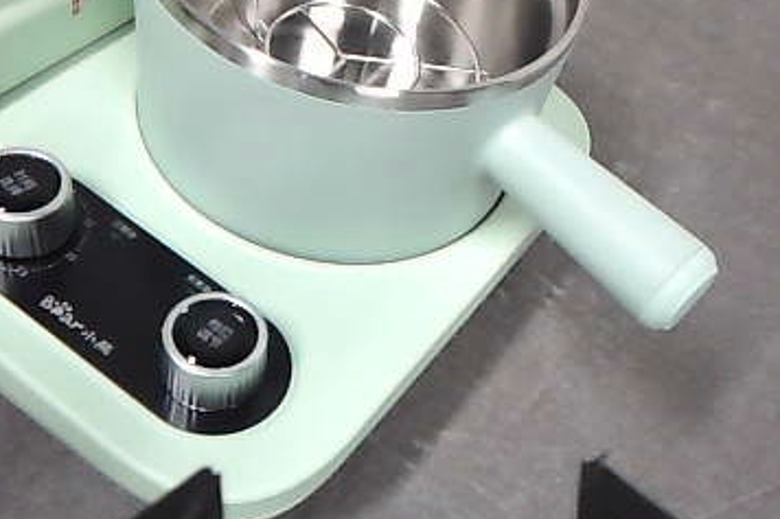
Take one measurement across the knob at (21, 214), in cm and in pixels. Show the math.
Actual size ≈ 3.7 cm
Edges: (21, 150), (21, 257)
Apparent size = 257 − 150 = 107 px
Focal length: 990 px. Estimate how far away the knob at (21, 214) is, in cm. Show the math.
Distance = focal length × actual size ÷ apparent size = 990 × 3.7 ÷ 107 = 34.2 cm
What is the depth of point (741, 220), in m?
0.505
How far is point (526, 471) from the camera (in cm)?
39.0
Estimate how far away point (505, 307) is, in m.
0.438
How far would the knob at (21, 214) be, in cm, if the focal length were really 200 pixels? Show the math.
Distance = focal length × actual size ÷ apparent size = 200 × 3.7 ÷ 107 = 6.9 cm
